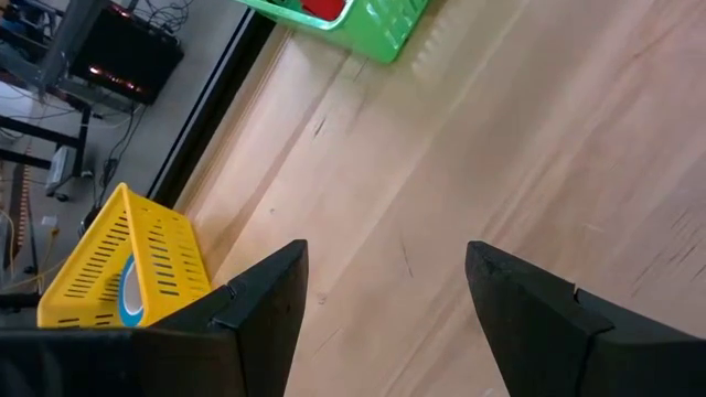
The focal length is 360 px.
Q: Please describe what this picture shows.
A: The picture shows a wooden work surface seen from above a two-fingered gripper, with one basket at the top, another at the lower left, and equipment and cables on the floor beyond the edge.
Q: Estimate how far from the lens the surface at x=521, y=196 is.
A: 0.15 m
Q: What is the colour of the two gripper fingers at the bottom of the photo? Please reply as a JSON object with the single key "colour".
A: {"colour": "black"}
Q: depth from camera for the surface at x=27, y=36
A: 2.48 m
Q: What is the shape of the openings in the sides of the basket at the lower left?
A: Narrow, elongated slots
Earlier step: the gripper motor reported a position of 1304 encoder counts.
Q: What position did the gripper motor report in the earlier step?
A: The gripper motor reported a position of 1304 encoder counts.
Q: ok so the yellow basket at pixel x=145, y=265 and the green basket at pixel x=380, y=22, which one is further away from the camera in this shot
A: the yellow basket
